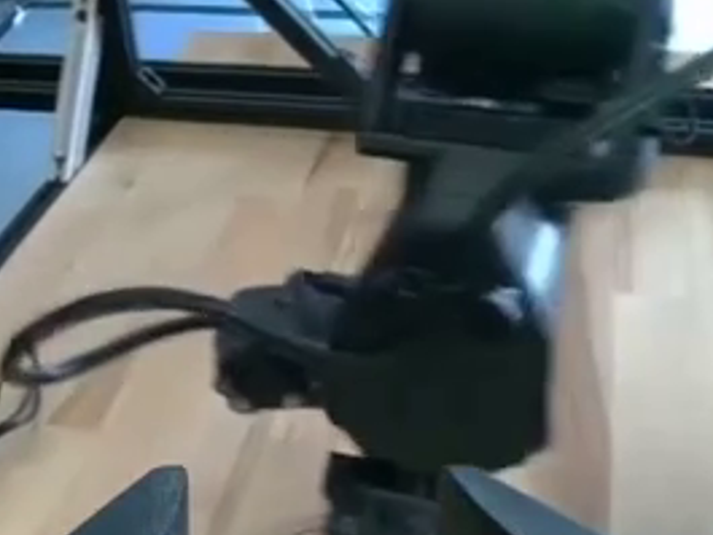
Which is further off, the spot at (536,466) or the spot at (348,469)? The spot at (536,466).
What depth would a depth sensor at the camera report for the spot at (544,116) (cm)? 27.2 centimeters.
Report the depth value at the spot at (410,315). Give it in cm. 23.9 centimeters.
Less than 100 centimeters between the lens and the spot at (178,63)? Yes.
Could you estimate how far the spot at (308,264) is from the camera (cm)? 59.3 centimeters.
